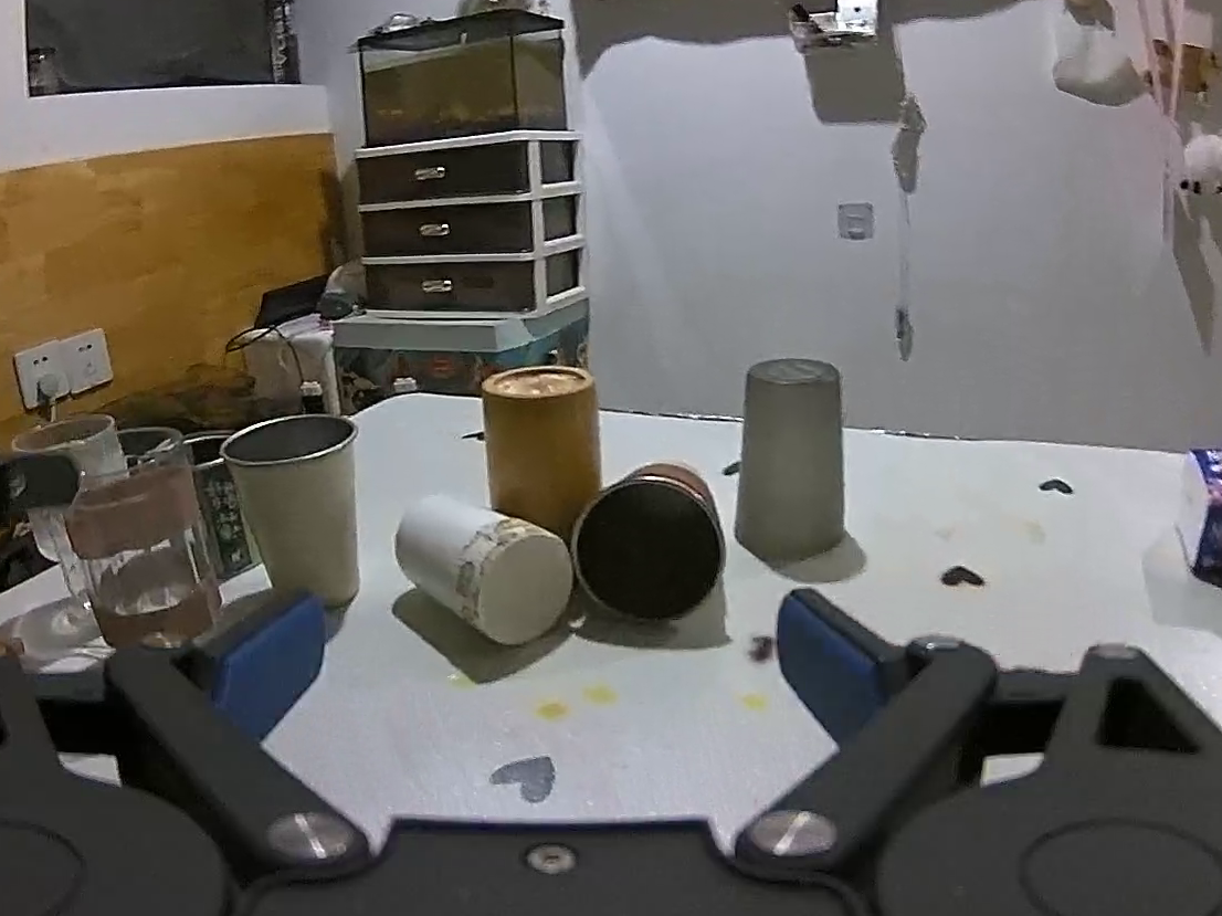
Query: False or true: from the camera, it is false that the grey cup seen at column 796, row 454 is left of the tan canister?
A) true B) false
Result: A)
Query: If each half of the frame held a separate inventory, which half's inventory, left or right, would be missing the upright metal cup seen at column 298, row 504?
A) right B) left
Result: A)
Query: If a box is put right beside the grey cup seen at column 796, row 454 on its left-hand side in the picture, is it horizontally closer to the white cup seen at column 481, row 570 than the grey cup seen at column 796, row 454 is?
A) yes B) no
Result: A)
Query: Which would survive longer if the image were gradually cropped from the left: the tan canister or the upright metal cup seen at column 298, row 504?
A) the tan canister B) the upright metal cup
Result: A)
